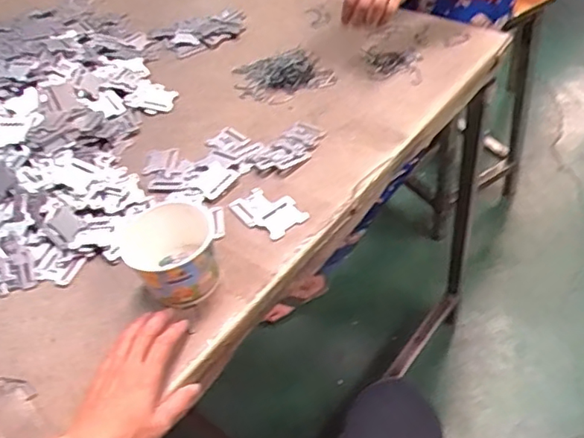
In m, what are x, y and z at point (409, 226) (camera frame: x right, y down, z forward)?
(0.360, 0.022, 1.750)

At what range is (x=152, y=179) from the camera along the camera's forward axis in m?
0.737

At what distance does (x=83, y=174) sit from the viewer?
0.708 meters

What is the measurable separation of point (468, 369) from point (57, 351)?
1.055 m

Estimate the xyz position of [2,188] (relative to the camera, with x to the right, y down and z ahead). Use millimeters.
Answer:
(-362, -38, 714)

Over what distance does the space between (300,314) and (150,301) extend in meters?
0.943

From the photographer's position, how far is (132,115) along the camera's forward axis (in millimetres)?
826

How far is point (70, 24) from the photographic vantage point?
3.114 feet

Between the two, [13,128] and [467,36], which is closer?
[13,128]

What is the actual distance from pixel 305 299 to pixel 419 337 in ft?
1.113

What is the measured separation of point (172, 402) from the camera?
20.65 inches

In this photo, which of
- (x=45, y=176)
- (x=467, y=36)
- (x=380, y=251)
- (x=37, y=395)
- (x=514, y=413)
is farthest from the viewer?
(x=380, y=251)

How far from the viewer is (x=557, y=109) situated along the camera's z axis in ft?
7.099

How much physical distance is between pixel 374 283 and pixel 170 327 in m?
1.096

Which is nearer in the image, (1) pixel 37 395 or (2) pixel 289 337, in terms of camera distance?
(1) pixel 37 395

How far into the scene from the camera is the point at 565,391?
1307 mm

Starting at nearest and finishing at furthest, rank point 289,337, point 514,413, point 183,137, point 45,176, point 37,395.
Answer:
1. point 37,395
2. point 45,176
3. point 183,137
4. point 514,413
5. point 289,337

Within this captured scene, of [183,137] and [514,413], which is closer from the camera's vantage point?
[183,137]

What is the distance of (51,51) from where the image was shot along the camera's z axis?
838 mm

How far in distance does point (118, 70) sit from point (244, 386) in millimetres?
823

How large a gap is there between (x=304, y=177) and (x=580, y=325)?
105.0cm

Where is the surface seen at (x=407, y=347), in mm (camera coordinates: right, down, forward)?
(259, 289, 1285)

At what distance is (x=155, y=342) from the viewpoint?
536 millimetres
